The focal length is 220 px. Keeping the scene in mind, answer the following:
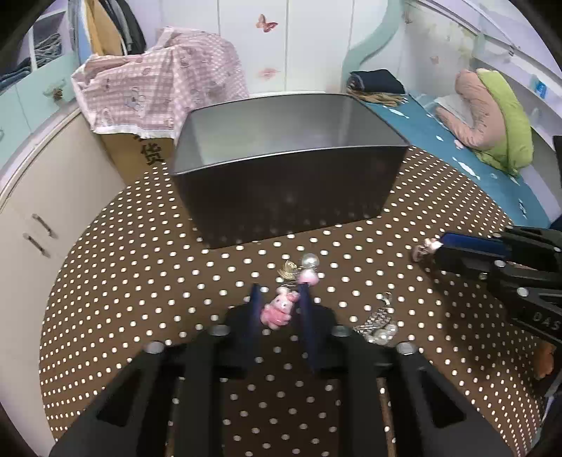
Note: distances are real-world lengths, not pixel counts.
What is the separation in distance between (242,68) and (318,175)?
1404mm

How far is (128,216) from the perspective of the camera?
0.572ft

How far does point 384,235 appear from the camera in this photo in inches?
6.12

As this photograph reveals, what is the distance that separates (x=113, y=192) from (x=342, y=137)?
102.8cm

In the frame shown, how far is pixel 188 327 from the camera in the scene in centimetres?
11.8

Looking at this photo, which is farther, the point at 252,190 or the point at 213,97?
the point at 213,97

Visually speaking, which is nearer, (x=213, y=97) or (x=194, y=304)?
(x=194, y=304)

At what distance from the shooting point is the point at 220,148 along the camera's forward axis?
0.108 metres

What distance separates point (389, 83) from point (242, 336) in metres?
1.439

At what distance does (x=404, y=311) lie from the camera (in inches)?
4.71

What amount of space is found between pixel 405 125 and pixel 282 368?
3.904 ft

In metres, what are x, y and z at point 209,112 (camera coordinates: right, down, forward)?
(-0.057, -0.097, 0.146)

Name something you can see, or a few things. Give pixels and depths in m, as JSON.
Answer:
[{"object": "pink bunny charm", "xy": [278, 309], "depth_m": 0.118}, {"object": "metal box", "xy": [287, 189], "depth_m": 0.122}]

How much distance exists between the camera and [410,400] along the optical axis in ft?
0.132

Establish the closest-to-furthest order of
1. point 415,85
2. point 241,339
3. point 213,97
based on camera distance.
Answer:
point 241,339 → point 213,97 → point 415,85

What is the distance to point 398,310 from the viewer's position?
0.394ft

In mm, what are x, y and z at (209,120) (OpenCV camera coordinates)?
(-53, -83, 135)

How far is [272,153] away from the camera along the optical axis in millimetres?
102
